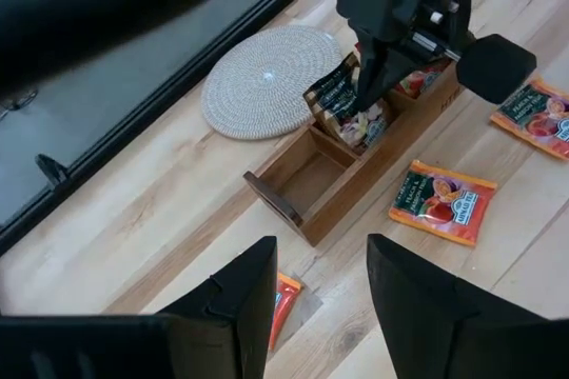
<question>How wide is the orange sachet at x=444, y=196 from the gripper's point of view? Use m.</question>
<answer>Best guess: 0.072 metres.</answer>
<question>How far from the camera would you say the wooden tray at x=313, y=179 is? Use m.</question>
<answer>Its depth is about 0.355 metres.</answer>
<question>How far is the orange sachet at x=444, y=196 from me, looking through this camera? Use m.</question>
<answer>It's roughly 0.308 metres from the lens.</answer>
